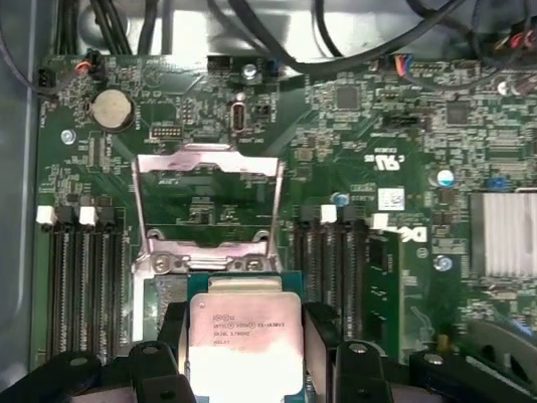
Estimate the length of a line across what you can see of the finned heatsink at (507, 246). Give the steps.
True span ≈ 4.1 cm
Endpoints: (507, 193), (507, 276)
Apparent span = 276 - 193 = 83 px
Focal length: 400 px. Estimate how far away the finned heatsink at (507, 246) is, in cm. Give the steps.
Depth = focal length × true span / apparent span = 400 × 4.1 / 83 = 19.8 cm
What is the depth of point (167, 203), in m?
0.21
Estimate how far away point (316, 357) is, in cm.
12.8
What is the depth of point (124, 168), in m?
0.21
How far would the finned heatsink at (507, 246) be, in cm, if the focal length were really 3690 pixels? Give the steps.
Depth = focal length × true span / apparent span = 3690 × 4.1 / 83 = 182.3 cm
